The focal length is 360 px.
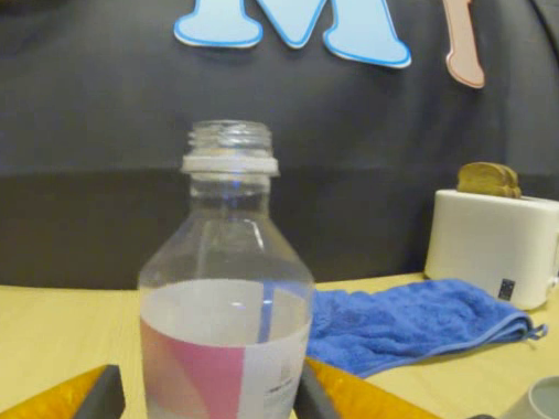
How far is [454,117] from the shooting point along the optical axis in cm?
51.1

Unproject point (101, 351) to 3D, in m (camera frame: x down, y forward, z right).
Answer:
(0.156, 0.280, -0.162)

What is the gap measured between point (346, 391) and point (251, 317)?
0.057 m

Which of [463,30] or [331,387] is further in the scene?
[463,30]

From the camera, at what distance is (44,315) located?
1.055 feet

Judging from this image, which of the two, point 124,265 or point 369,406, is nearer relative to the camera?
point 369,406

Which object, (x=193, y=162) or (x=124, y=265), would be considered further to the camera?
(x=124, y=265)

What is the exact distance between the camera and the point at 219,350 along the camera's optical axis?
9.3 cm

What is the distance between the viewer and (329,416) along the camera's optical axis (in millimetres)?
98

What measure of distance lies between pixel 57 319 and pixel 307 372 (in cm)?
32.5

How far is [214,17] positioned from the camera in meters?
0.406

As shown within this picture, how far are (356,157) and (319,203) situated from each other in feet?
0.304

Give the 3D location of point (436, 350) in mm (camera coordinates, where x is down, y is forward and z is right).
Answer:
(143, 285, 155)

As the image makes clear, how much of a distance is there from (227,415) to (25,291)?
1.416 ft

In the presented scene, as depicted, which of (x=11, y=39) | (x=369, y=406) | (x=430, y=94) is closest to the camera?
(x=369, y=406)

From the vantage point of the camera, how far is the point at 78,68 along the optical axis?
1.206ft

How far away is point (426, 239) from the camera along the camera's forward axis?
0.552m

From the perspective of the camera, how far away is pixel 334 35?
451mm

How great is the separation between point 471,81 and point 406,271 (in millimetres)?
386

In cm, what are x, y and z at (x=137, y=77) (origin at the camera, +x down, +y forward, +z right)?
(-19.3, 39.4, -17.2)

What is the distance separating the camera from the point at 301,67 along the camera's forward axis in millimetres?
457

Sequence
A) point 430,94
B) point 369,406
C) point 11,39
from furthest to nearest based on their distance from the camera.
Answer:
point 430,94 → point 11,39 → point 369,406

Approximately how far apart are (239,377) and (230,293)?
0.031 metres
